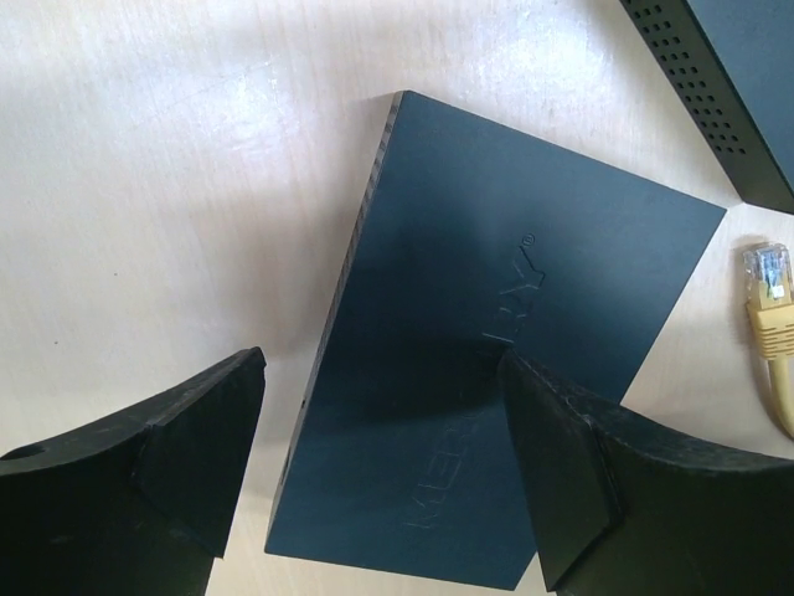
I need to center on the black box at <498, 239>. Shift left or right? Right.
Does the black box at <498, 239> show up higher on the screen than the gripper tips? Yes.
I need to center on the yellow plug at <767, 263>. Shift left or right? Right.
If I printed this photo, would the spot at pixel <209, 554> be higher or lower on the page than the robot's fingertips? Lower.
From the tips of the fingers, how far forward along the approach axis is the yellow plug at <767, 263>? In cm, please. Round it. 4 cm.
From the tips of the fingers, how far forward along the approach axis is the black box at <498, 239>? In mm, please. 16 mm.
